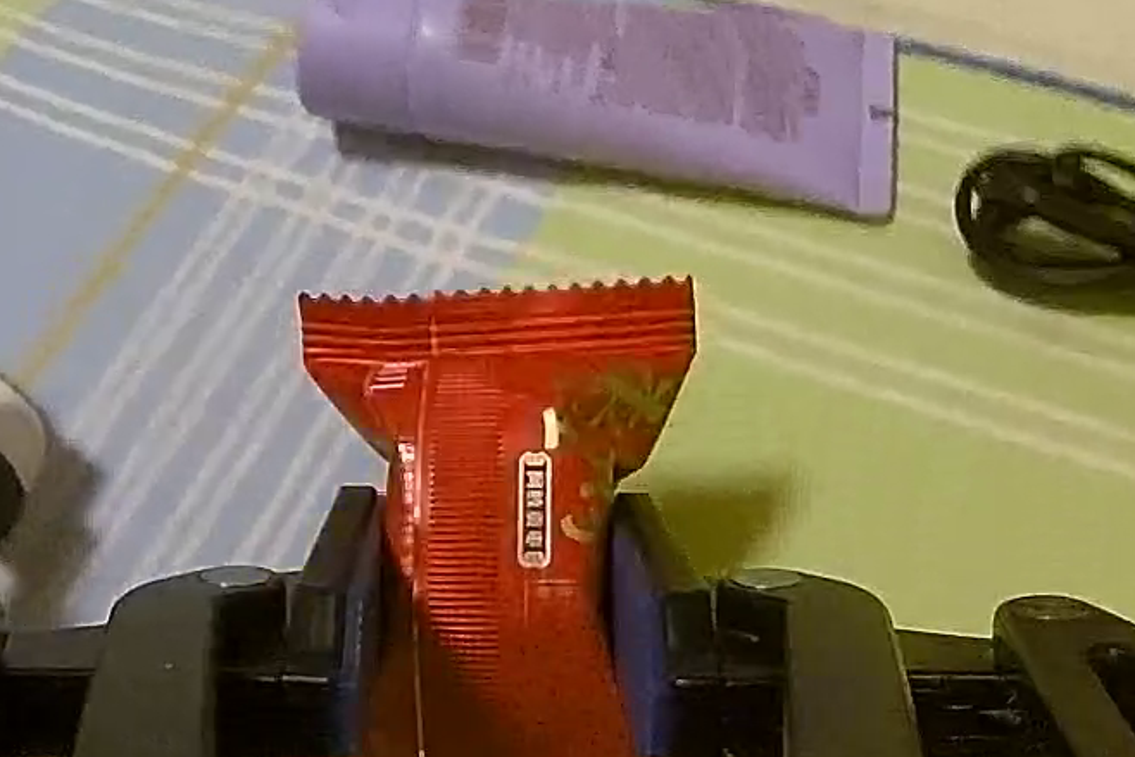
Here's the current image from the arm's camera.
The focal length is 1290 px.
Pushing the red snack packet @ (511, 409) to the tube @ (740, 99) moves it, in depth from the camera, farther
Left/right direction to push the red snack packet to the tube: right.
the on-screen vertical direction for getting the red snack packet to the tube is up
